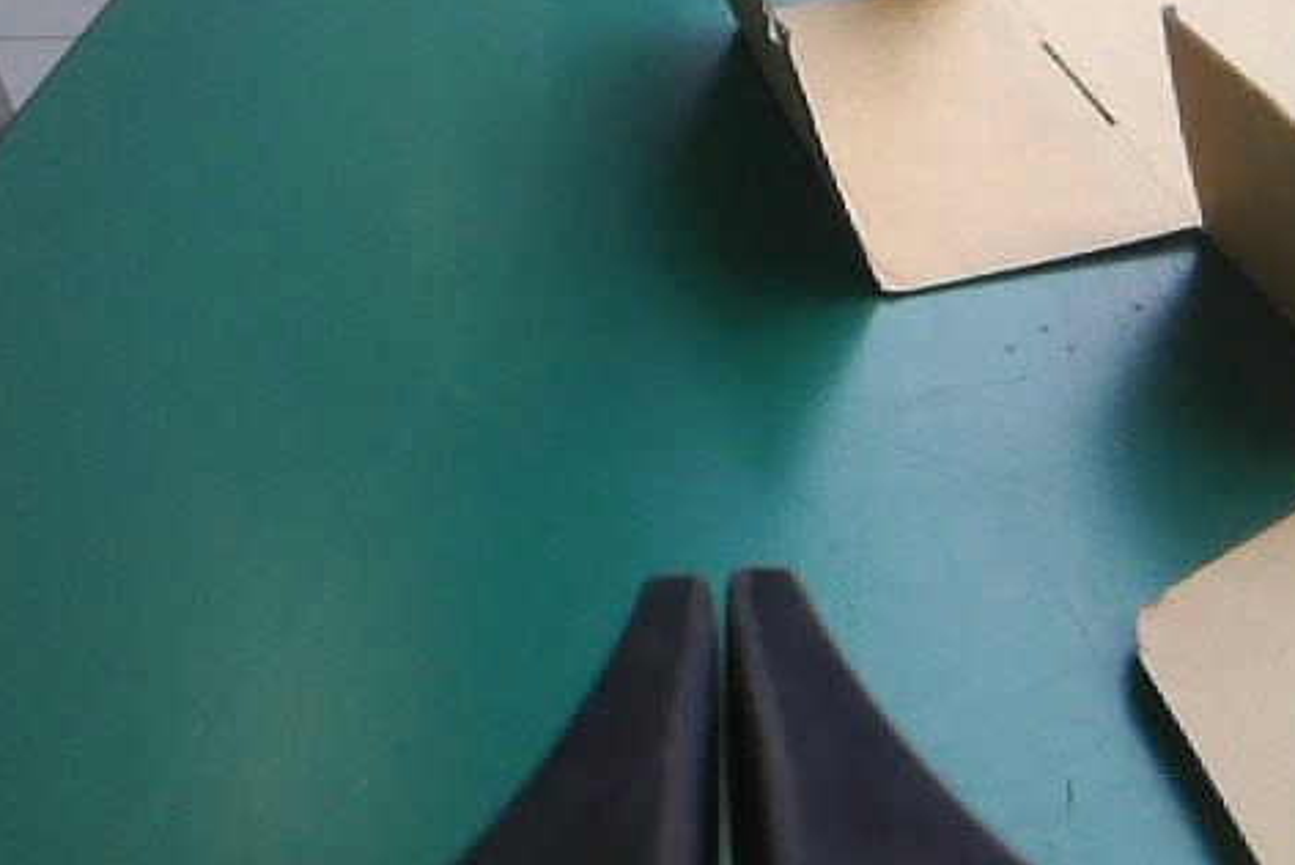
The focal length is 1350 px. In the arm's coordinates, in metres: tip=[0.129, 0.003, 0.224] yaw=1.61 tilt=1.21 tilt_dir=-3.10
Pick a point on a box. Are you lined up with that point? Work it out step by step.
Box: pixel (994, 138)
Where the gripper would land, going straight down: below the picture
Gap right in the picture ≈ 0.100 m
Gap up in the picture ≈ 0.320 m
Picture right, in the arm's axes = (cos(yaw), sin(yaw)) = (cos(1.61), sin(1.61)) = (-0.039, 0.999)
Picture up, in the arm's axes = (-sin(yaw), cos(yaw)) = (-0.999, -0.039)
Move = gap right × picture right + gap up × picture up = 0.100 × (-0.039, 0.999) + 0.320 × (-0.999, -0.039) = (-0.324, 0.087) m
Target = tip + move = (0.129, 0.003) + (-0.324, 0.087) = (-0.195, 0.090) m
Distance to move = √((-0.324)² + 0.087²) = 0.335 m
Lined up (within 0.02 m)? 0.335 ≥ 0.02, so no
